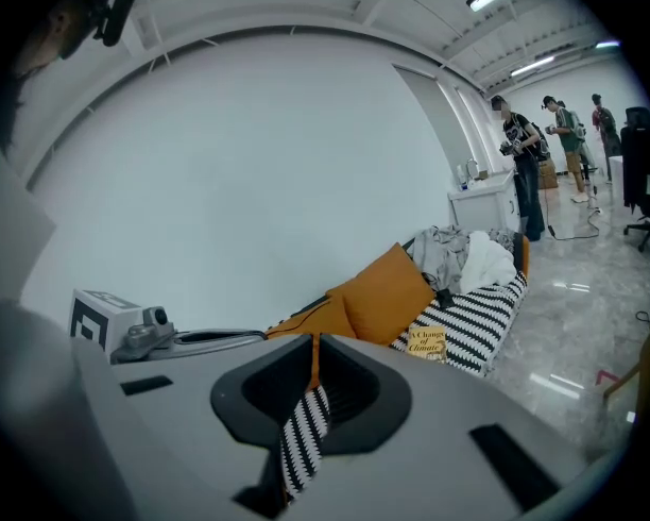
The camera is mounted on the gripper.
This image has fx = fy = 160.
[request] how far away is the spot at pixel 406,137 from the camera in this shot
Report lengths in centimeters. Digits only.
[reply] 100.0
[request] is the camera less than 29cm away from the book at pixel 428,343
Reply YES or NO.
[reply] NO
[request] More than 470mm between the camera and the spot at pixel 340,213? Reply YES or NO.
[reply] YES
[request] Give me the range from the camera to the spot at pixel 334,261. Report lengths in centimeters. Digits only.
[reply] 85.9
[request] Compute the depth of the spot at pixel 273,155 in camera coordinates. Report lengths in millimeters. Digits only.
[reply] 708
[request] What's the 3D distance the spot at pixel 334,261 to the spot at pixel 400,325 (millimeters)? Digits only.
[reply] 477
